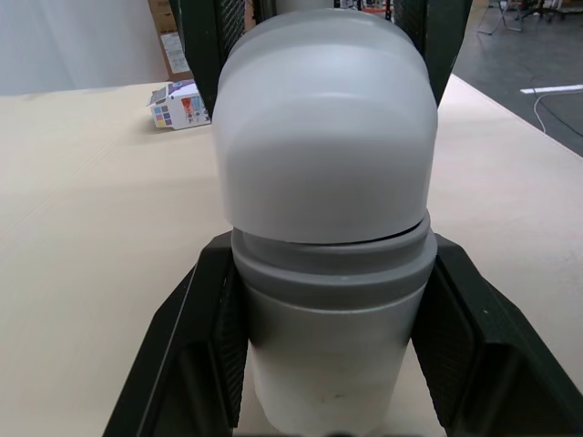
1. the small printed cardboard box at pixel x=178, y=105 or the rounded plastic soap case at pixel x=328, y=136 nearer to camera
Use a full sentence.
In the comparison between the small printed cardboard box at pixel x=178, y=105 and the rounded plastic soap case at pixel x=328, y=136, the closer to the camera is the rounded plastic soap case.
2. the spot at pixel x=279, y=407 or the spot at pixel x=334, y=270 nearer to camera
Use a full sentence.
In the comparison between the spot at pixel x=279, y=407 and the spot at pixel x=334, y=270, the closer to the camera is the spot at pixel x=334, y=270.
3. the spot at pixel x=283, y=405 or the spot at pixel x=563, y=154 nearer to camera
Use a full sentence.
In the comparison between the spot at pixel x=283, y=405 and the spot at pixel x=563, y=154, the closer to the camera is the spot at pixel x=283, y=405.
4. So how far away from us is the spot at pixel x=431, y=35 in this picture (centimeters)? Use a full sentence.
The distance from the camera to the spot at pixel x=431, y=35 is 7.3 centimetres.
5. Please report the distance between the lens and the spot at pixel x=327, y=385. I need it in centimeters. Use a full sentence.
The z-distance from the camera to the spot at pixel x=327, y=385 is 7.9 centimetres.
